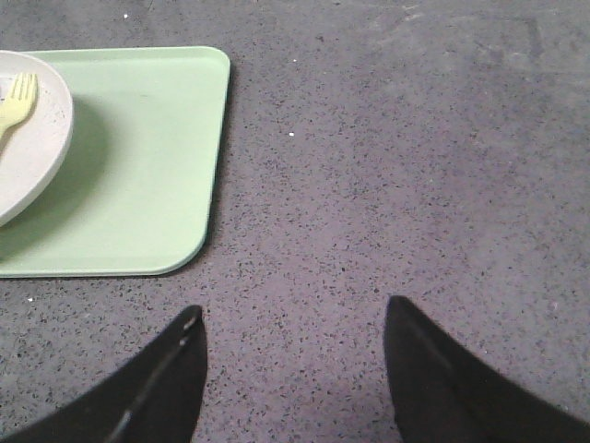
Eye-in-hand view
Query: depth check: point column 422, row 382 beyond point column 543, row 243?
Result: no
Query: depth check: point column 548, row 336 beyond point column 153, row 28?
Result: no
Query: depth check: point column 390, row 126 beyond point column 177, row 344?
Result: yes
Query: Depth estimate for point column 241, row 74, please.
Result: about 462 millimetres
